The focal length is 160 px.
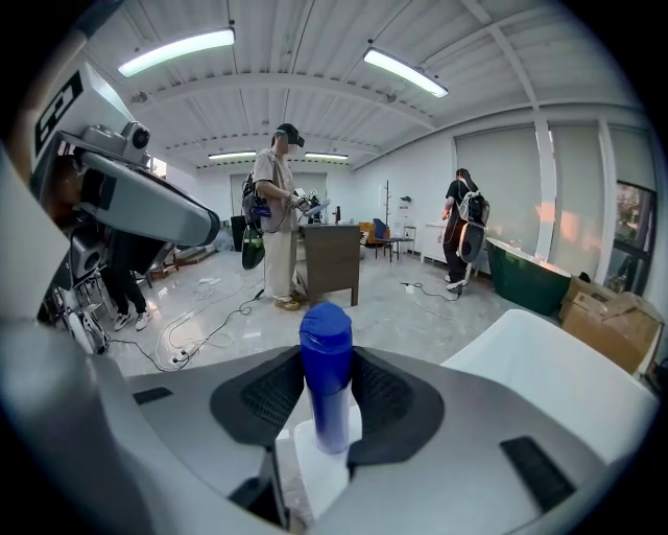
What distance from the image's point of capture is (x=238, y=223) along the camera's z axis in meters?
4.049

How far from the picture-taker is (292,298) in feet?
5.169

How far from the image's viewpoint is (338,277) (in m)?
1.347

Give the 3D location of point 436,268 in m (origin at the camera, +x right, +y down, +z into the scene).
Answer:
(1.897, -0.047, 2.538)

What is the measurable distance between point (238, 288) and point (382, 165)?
471.1 centimetres

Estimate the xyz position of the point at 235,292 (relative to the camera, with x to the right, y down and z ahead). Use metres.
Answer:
(-1.187, 0.265, 1.773)

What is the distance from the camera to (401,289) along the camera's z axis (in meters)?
1.778

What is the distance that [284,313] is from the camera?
4.516 feet

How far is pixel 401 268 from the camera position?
8.451 ft

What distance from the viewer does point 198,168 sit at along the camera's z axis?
350.7 centimetres

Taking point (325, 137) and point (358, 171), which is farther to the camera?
point (358, 171)

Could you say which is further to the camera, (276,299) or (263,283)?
(263,283)

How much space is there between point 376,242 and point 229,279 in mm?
3479

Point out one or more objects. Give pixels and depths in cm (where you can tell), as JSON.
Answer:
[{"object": "desk", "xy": [332, 256], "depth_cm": 127.2}, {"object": "bottle", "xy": [326, 335]}, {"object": "green tub", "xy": [532, 277]}]

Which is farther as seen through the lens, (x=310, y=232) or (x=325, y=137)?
(x=325, y=137)

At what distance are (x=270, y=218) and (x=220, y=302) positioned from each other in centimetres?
112.0

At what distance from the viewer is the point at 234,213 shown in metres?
4.289

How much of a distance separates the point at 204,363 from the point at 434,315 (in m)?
1.853
